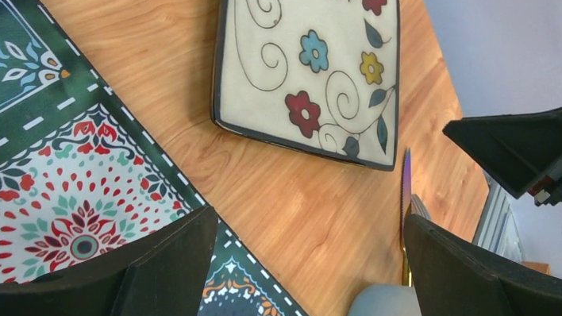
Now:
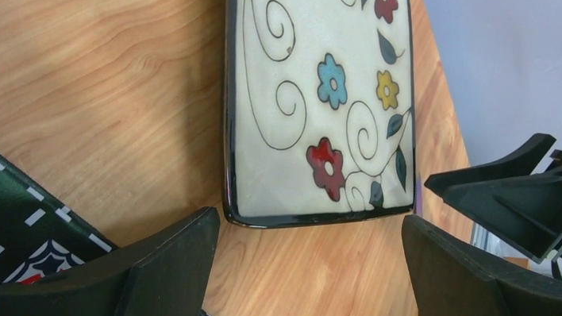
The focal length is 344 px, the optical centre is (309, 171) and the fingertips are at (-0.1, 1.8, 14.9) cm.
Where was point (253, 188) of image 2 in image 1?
[234, 106]
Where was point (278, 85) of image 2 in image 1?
[263, 44]
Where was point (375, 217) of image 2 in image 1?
[350, 163]
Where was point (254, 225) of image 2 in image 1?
[233, 129]
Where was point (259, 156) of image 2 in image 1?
[243, 88]
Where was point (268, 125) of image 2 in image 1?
[252, 70]
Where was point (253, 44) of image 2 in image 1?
[243, 12]
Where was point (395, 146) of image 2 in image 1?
[377, 115]
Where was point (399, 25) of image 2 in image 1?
[387, 17]
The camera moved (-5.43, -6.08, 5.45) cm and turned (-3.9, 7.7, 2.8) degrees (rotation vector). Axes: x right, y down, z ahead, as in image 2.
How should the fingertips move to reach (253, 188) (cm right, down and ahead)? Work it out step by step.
Same point in image 1: (234, 106)
Lens distortion: small
With the camera's turn undone = (234, 106) rotated by (3.9, -7.7, -2.8) degrees = (178, 83)
Shift in y = 83 - 188 = -105 px
Pixels from centre = 83 - 171 = -88 px
Depth = (focal length * move down - pixels from centre * move ahead) / shift = (344 * (-6.08) - (-88) * 5.45) / (-105) = (-2091.52 - (-479.6)) / (-105) = -1611.92 / (-105) = 15.4 cm
Right of the camera = (x - centre x) * depth / focal length = (253 - 309) * 15.4 / 344 = -2.5 cm
Down from the camera = (y - centre y) * depth / focal length = (188 - 171) * 15.4 / 344 = 0.8 cm
Offset = (right, down, depth) - fingertips = (-2.5, 0.8, 15.4) - (-0.1, 1.8, 14.9) = (-2.4, -1.0, 0.5) cm
Is that point where the fingertips would close? maybe
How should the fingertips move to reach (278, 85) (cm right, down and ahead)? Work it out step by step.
Same point in image 1: (263, 44)
Lens distortion: small
With the camera's turn undone = (263, 44) rotated by (3.9, -7.7, -2.8) degrees = (206, 16)
Shift in x = 206 - 278 = -72 px
Pixels from centre = 206 - 309 = -103 px
Depth = (focal length * move right - pixels from centre * move ahead) / shift = (344 * (-5.43) - (-103) * 5.45) / (-72) = (-1867.92 - (-561.35)) / (-72) = -1306.57 / (-72) = 18.1 cm
Right of the camera = (x - centre x) * depth / focal length = (278 - 309) * 18.1 / 344 = -1.6 cm
Down from the camera = (y - centre y) * depth / focal length = (85 - 171) * 18.1 / 344 = -4.5 cm
Offset = (right, down, depth) - fingertips = (-1.6, -4.5, 18.1) - (-0.1, 1.8, 14.9) = (-1.5, -6.3, 3.2) cm
Is that point where the fingertips would close? no
